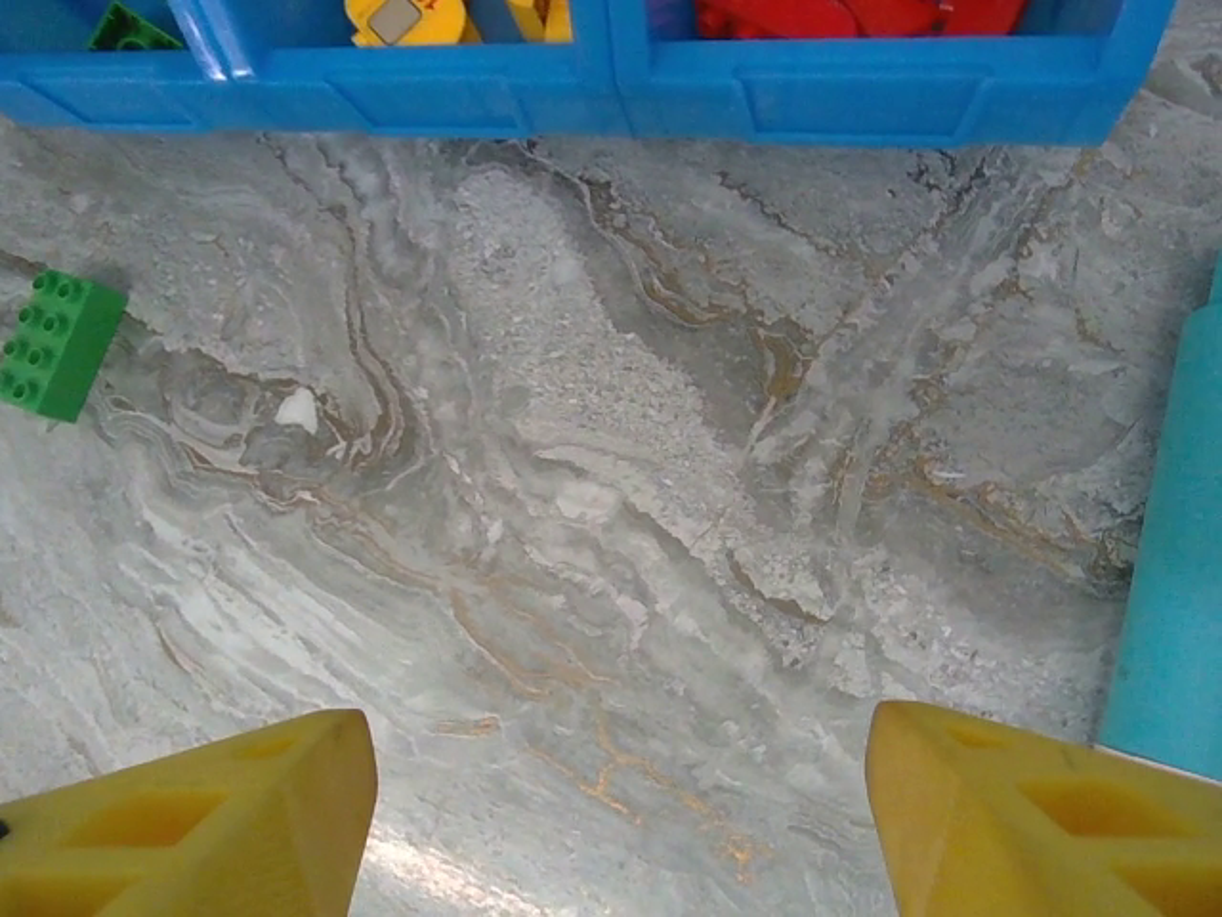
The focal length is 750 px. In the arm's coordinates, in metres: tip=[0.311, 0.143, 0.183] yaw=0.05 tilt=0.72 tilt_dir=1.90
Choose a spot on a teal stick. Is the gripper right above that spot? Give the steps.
Teal stick: pixel (1171, 612)
Spot straight below the gripper: (740, 678)
Offset right in the picture ≈ 0.119 m
Offset up in the picture ≈ 0.017 m
Picture right, in the arm's axes = (cos(yaw), sin(yaw)) = (cos(0.05), sin(0.05)) = (0.999, 0.050)
Picture up, in the arm's axes = (-sin(yaw), cos(yaw)) = (-0.050, 0.999)
Move = offset right · picture right + offset up · picture up = 0.119 · (0.999, 0.050) + 0.017 · (-0.050, 0.999) = (0.118, 0.023) m
Target = tip + move = (0.311, 0.143) + (0.118, 0.023) = (0.429, 0.166) m
Distance to move = √(0.118² + 0.023²) = 0.120 m
Lined up (within 0.02 m)? 0.120 ≥ 0.02, so no
